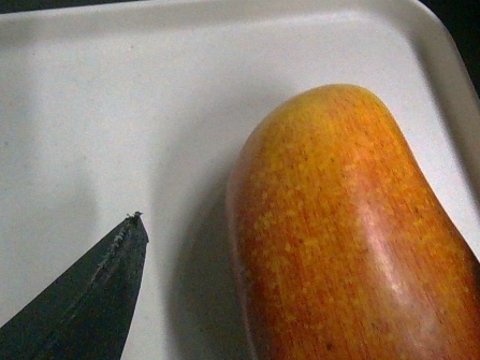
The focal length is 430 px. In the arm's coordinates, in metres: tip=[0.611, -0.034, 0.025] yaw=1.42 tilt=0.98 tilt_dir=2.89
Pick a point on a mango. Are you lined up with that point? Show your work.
Mango: at (368, 245)
Where the gripper would land if it went straight down: (319, 232)
Error right in the picture: about 0.007 m
Error up in the picture: about -0.006 m
Picture right, in the arm's axes = (cos(yaw), sin(yaw)) = (cos(1.42), sin(1.42)) = (0.150, 0.989)
Picture up, in the arm's axes = (-sin(yaw), cos(yaw)) = (-0.989, 0.150)
Move = error right * picture right + error up * picture up = 0.007 * (0.150, 0.989) + (-0.006) * (-0.989, 0.150) = (0.007, 0.006) m
Goal = tip + move = (0.611, -0.034) + (0.007, 0.006) = (0.618, -0.028) m
Distance to move = sqrt(0.007^2 + 0.006^2) = 0.009 m
Lined up (within 0.02 m)? 0.009 < 0.02, so yes
